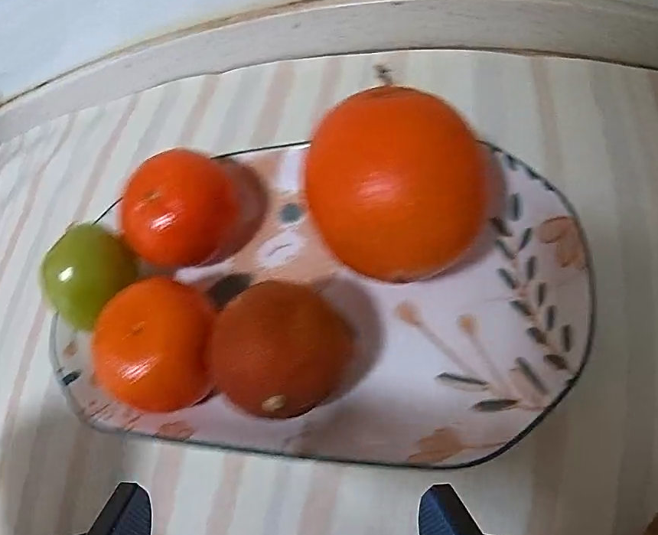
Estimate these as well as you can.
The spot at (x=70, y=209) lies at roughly 336 mm from the camera.
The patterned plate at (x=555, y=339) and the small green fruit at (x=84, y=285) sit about 217 mm from each other.
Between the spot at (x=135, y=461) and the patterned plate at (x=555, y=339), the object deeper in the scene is the spot at (x=135, y=461).
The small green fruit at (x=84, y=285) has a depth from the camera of 215 mm.
